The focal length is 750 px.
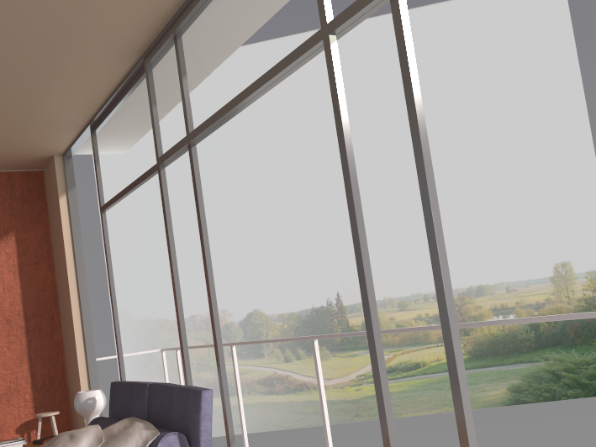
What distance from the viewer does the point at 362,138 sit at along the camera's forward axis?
24104 mm

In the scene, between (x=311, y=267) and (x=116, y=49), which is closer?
(x=116, y=49)

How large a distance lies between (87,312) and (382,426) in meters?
4.92

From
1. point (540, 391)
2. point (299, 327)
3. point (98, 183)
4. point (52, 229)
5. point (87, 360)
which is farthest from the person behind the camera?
point (299, 327)

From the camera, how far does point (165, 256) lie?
981 inches

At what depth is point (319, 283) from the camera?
23896mm

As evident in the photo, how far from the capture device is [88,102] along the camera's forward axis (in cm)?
598

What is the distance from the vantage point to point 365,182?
2395 centimetres

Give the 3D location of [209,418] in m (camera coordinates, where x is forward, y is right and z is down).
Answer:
(3.56, -0.43, 0.95)

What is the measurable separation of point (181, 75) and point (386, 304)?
19.4m

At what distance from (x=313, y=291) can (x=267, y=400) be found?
381cm

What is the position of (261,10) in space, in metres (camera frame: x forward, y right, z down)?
(4.75, -0.23, -1.34)

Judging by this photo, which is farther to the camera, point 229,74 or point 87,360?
point 229,74

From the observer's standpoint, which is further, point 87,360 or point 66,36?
point 87,360

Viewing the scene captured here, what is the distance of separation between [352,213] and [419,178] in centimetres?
41

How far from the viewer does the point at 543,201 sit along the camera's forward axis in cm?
2294

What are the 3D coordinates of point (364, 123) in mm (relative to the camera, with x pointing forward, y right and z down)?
(24135, 2114, -3203)

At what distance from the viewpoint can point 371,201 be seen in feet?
78.3

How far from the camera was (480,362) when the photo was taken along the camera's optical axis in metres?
22.8

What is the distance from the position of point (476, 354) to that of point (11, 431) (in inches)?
698

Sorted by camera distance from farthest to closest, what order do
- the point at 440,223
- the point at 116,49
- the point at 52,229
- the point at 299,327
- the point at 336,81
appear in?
the point at 299,327 > the point at 52,229 > the point at 116,49 > the point at 336,81 > the point at 440,223

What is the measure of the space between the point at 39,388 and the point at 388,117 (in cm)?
1814

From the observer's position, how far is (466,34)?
78.2 ft
